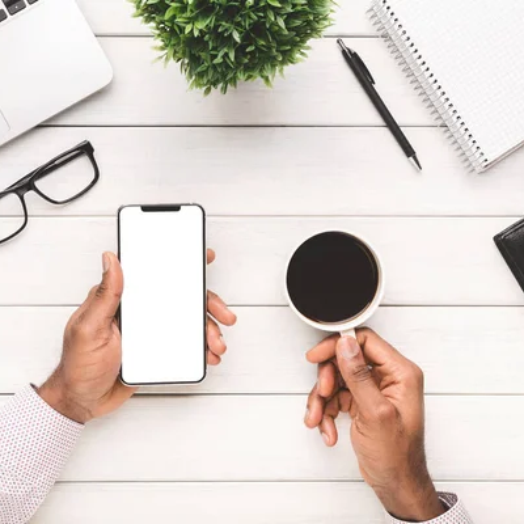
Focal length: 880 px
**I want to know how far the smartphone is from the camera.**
The camera is separated from the smartphone by 75.5 centimetres.

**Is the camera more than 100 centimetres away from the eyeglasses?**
Nope

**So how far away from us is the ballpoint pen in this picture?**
Seen from the camera, the ballpoint pen lies at a depth of 78.3 centimetres.

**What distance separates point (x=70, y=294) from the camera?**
The camera sees point (x=70, y=294) at a depth of 79.2 centimetres.

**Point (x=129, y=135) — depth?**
The estimated depth of point (x=129, y=135) from the camera is 78.7 centimetres.

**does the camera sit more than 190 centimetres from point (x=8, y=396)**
Nope

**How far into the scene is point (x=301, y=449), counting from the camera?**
The range from the camera to point (x=301, y=449) is 79.4 centimetres.

